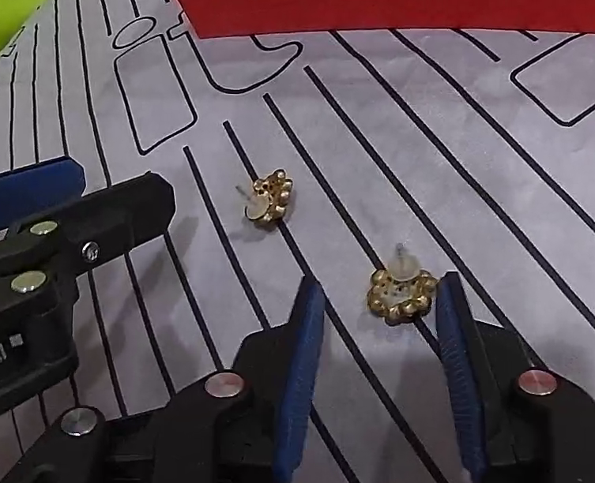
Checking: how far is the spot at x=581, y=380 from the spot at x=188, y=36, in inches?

8.4 in

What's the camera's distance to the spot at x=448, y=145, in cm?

14.5 cm

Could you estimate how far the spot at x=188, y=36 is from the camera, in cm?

21.7 cm

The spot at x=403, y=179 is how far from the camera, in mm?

146 mm

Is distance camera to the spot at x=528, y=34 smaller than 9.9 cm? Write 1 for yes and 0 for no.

0

